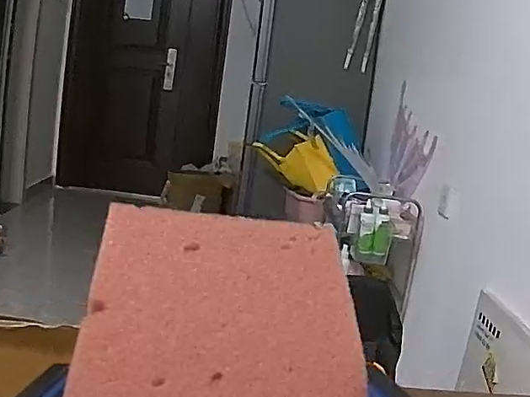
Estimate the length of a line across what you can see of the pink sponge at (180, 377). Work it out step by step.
Actual size ≈ 6.2 cm
Endpoints: (68, 375), (365, 381)
Size in the image = √((365 - 68)² + (381 - 375)²) = 297 px
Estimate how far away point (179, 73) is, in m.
4.53
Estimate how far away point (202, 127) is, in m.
4.62
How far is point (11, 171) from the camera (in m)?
3.69
